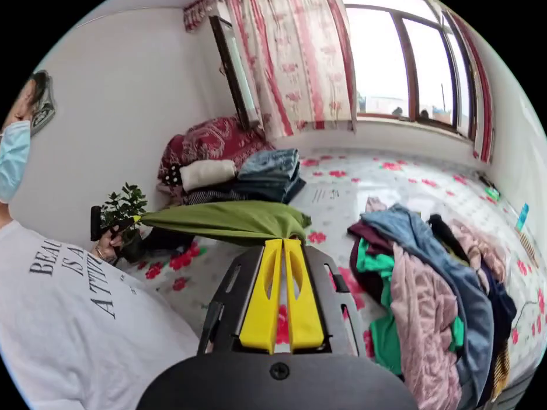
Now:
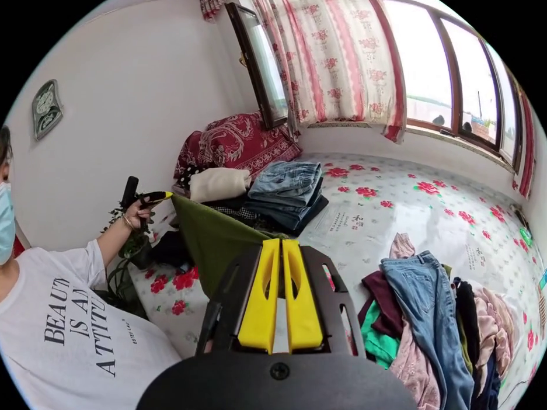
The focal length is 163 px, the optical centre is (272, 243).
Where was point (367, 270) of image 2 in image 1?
[349, 222]
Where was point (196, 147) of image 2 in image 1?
[179, 148]
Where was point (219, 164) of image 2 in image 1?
[205, 159]
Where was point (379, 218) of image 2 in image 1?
[352, 190]
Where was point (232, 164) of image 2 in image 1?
[216, 159]
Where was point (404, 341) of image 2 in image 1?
[396, 254]
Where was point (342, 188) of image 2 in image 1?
[316, 173]
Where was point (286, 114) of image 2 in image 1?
[259, 117]
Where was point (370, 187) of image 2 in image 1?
[340, 170]
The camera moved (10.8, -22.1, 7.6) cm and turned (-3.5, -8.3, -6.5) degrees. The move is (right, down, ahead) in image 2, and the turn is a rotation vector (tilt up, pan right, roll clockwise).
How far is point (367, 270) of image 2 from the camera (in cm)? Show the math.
In image 1: (349, 222)
Lens distortion: too large to triangulate
Depth by eye ≈ 66.1 cm
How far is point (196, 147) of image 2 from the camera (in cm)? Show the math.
In image 1: (179, 148)
Lens distortion: too large to triangulate
Depth by eye ≈ 130.0 cm
